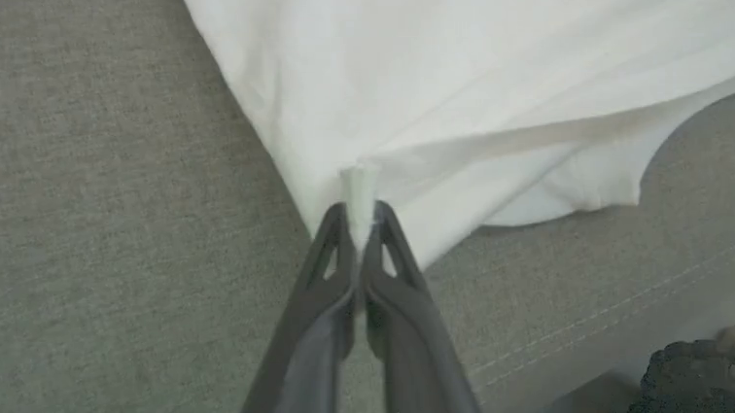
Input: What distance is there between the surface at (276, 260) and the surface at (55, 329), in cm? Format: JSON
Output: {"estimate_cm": 6.7}
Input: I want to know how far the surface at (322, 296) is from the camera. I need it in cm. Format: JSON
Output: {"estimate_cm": 8.3}
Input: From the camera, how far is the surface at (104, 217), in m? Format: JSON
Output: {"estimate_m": 0.145}
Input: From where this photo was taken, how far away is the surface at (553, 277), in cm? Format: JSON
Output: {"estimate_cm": 19.8}
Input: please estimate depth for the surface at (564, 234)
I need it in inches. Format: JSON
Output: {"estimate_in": 8.0}
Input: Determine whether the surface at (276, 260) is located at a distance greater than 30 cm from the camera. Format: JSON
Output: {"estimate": false}
